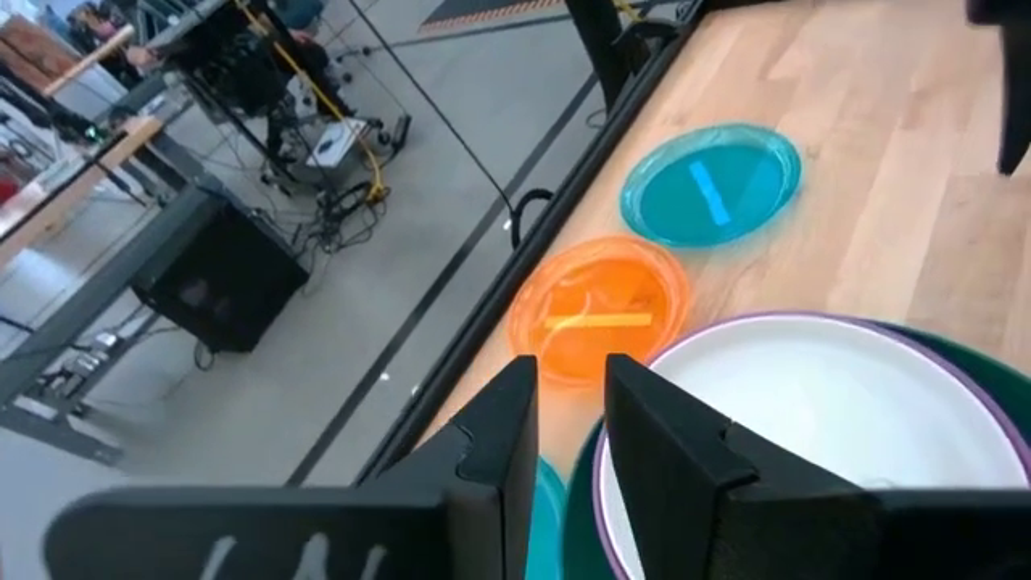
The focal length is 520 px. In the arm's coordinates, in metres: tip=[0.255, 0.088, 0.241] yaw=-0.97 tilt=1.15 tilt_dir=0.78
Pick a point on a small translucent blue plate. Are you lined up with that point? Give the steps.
Small translucent blue plate: at (550, 490)
Going straight down, the gripper lands: below the image
Gap right in the image ≈ -0.094 m
Gap up in the image ≈ 0.093 m
Image right, in the arm's axes = (cos(yaw), sin(yaw)) = (cos(-0.97), sin(-0.97)) = (0.565, -0.825)
Image up, in the arm's axes = (-sin(yaw), cos(yaw)) = (0.825, 0.565)
Move = gap right × image right + gap up × image up = -0.094 × (0.565, -0.825) + 0.093 × (0.825, 0.565) = (0.024, 0.130) m
Goal = tip + move = (0.255, 0.088) + (0.024, 0.130) = (0.279, 0.218) m
Length of the move = √(0.024² + 0.130²) = 0.132 m
Lined up (within 0.02 m)? 0.132 ≥ 0.02, so no
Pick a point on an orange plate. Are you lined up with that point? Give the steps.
Orange plate: at (603, 300)
Going straight down, the gripper lands: below the image
Gap right in the image ≈ -0.036 m
Gap up in the image ≈ 0.255 m
Image right, in the arm's axes = (cos(yaw), sin(yaw)) = (cos(-0.97), sin(-0.97)) = (0.565, -0.825)
Image up, in the arm's axes = (-sin(yaw), cos(yaw)) = (0.825, 0.565)
Move = gap right × image right + gap up × image up = -0.036 × (0.565, -0.825) + 0.255 × (0.825, 0.565) = (0.190, 0.174) m
Goal = tip + move = (0.255, 0.088) + (0.190, 0.174) = (0.445, 0.262) m
Length of the move = √(0.190² + 0.174²) = 0.258 m
Lined up (within 0.02 m)? 0.258 ≥ 0.02, so no
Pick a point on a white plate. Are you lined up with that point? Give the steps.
White plate: at (814, 377)
Going straight down, the gripper lands: below the image
Gap right in the image ≈ 0.086 m
Gap up in the image ≈ 0.111 m
Image right, in the arm's axes = (cos(yaw), sin(yaw)) = (cos(-0.97), sin(-0.97)) = (0.565, -0.825)
Image up, in the arm's axes = (-sin(yaw), cos(yaw)) = (0.825, 0.565)
Move = gap right × image right + gap up × image up = 0.086 × (0.565, -0.825) + 0.111 × (0.825, 0.565) = (0.140, -0.008) m
Goal = tip + move = (0.255, 0.088) + (0.140, -0.008) = (0.395, 0.080) m
Length of the move = √(0.140² + (-0.008)²) = 0.140 m
Lined up (within 0.02 m)? 0.140 ≥ 0.02, so no
